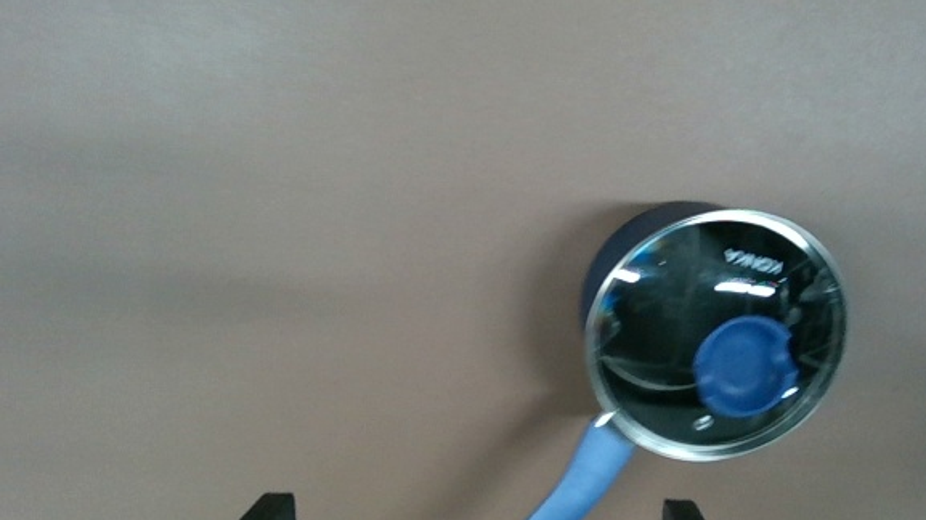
Calling sorted(objects, key=lambda o: o.y) on pixel coordinates with y pointing down, which is last, the blue knob or the blue handle?
(1) the blue knob
(2) the blue handle
-> 2
From the camera's viewpoint, should the blue knob be moved left or right to close the sideways gap to the blue handle?
(1) right
(2) left
-> 2
If this photo were rotated 180 degrees, which side of the blue knob would the blue handle be on: right or left?
(1) left
(2) right
-> 2
Using the usual image convention with the origin at the top-left corner, which has a smaller row index: the blue handle or the blue knob?
(1) the blue handle
(2) the blue knob
-> 2
